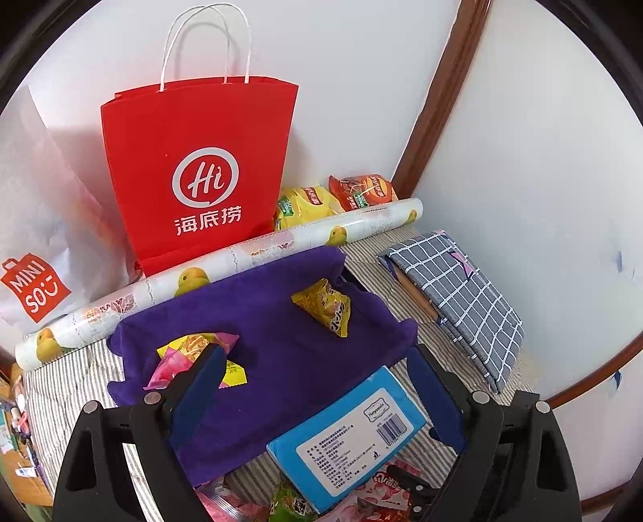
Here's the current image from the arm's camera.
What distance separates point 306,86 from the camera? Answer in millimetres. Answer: The camera is 330 mm from point 306,86.
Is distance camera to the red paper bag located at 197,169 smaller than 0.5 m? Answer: Yes.
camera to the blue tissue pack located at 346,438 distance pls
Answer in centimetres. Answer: 19.9 cm or so.
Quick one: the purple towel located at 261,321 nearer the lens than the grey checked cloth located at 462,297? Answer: Yes.
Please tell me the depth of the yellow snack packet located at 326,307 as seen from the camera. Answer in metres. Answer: The yellow snack packet located at 326,307 sits about 0.319 m away.
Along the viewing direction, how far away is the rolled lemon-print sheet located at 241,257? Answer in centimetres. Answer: That's 32.4 cm.
